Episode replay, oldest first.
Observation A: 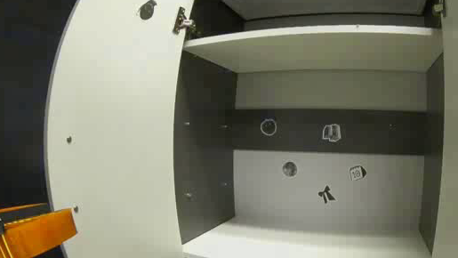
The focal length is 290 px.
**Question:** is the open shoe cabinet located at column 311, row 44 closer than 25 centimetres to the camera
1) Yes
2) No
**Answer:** 2

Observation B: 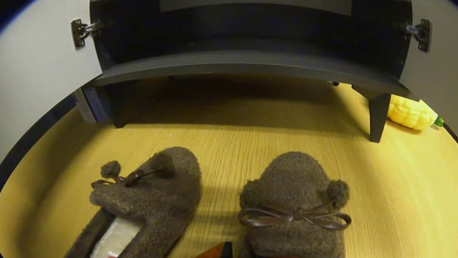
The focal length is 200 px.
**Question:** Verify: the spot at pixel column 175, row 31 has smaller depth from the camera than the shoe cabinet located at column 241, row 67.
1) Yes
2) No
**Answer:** 2

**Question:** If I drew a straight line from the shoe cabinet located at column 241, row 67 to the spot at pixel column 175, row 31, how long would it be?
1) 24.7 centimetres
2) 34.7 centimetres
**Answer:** 2

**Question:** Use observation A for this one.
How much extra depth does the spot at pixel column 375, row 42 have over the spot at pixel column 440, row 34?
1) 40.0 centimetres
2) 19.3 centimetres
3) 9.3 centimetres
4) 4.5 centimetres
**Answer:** 3

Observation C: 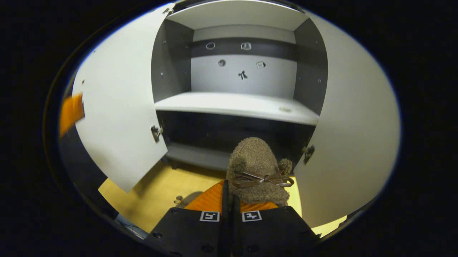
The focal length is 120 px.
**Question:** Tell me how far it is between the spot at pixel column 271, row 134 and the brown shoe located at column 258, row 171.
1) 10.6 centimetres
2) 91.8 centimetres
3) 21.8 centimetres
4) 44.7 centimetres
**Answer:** 4

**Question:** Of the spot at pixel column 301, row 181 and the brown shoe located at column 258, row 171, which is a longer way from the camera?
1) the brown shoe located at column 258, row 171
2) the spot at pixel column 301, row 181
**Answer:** 2

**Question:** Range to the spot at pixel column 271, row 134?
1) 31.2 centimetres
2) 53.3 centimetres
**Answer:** 2

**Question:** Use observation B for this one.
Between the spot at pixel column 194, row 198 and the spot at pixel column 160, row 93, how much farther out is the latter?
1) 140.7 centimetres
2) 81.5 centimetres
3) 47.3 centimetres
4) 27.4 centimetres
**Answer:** 4

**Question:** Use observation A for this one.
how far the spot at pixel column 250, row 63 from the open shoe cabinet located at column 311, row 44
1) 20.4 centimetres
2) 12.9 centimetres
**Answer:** 1

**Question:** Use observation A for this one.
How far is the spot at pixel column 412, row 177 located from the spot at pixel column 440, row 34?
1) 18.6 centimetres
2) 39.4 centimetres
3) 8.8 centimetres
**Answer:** 2

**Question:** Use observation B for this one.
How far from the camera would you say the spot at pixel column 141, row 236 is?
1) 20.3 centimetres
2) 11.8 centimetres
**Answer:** 2

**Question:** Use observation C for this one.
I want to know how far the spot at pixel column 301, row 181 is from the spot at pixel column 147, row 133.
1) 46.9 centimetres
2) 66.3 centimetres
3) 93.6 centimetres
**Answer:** 1

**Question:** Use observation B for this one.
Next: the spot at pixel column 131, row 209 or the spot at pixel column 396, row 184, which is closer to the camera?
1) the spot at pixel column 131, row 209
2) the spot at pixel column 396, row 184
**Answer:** 1

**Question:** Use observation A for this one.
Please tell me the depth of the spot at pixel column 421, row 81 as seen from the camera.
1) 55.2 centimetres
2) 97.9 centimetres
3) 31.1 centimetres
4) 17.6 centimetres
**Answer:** 1

